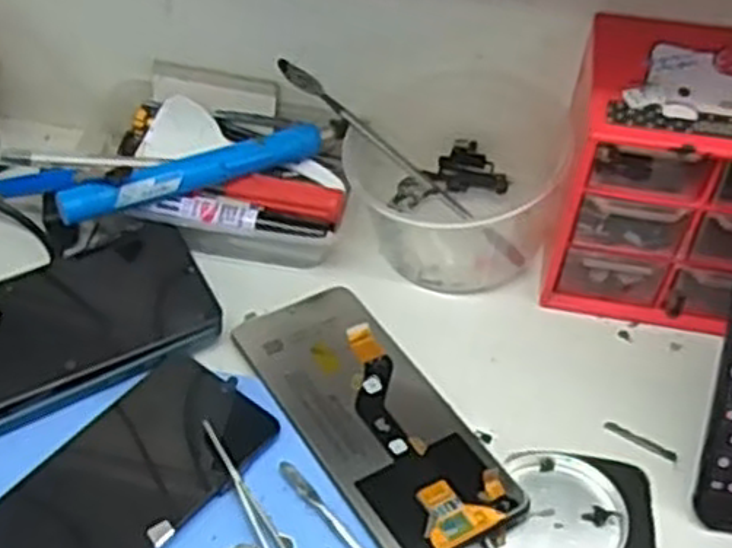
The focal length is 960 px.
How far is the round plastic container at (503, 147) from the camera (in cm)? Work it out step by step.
Opposite edges: (342, 156), (567, 156)
Physical span ≈ 12.8 cm
Apparent span = 567 − 342 = 225 px
Distance = focal length × physical span / apparent span = 960 × 12.8 / 225 = 54.6 cm
